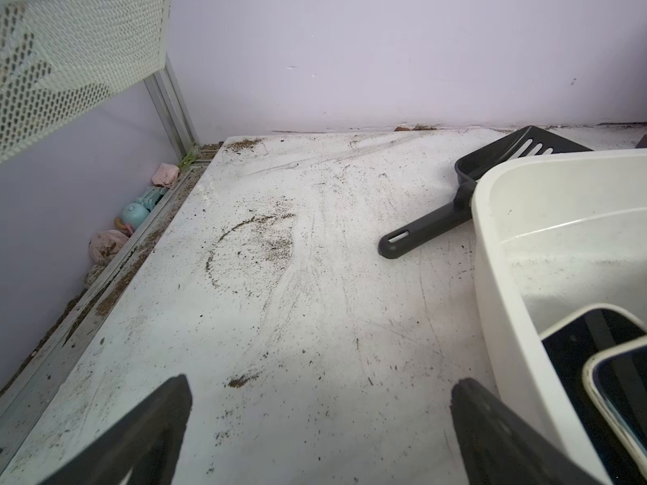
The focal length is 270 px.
Say which is more distant from the camera: the spot at pixel [444, 269] or the spot at pixel [404, 54]. Answer in JSON.
=> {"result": "spot at pixel [404, 54]"}
Checking: how far is the spot at pixel [141, 318] from the spot at pixel [261, 226]? [centimeters] Answer in JSON.
=> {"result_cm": 12.6}
The spot at pixel [28, 259] — depth? [centimeters] Answer in JSON.
=> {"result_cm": 24.7}
What's the distance from my viewpoint to the spot at pixel [261, 226]? [centimeters] Answer in JSON.
=> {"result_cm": 28.3}
Depth-wise, how much farther is the spot at pixel [141, 318] than the spot at pixel [371, 393]? [centimeters] Answer in JSON.
=> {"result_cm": 5.2}
How much is the distance from the spot at pixel [371, 393] to the spot at pixel [444, 269]? [centimeters] Answer in JSON.
=> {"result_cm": 11.4}
What depth does the camera see the spot at pixel [27, 420] at? [centimeters] Answer in JSON.
=> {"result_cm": 18.1}
